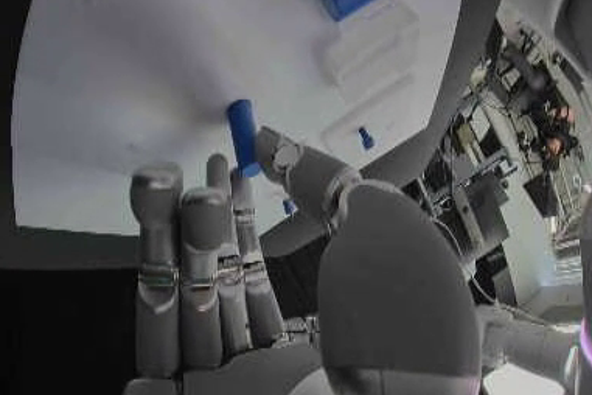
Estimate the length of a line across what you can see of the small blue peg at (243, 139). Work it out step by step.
True size ≈ 4.4 cm
Edges: (237, 100), (250, 176)
Size in the image = √((250 − 237)² + (176 − 100)²) = 77 px
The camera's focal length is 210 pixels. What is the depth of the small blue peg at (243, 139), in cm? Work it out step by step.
Distance = focal length × true size / size in the image = 210 × 4.4 / 77 = 12.0 cm
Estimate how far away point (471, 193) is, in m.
1.02
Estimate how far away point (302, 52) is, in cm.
12.1
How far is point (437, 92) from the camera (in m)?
0.21
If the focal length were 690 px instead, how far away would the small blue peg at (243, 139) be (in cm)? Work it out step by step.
Distance = focal length × true size / size in the image = 690 × 4.4 / 77 = 39.4 cm
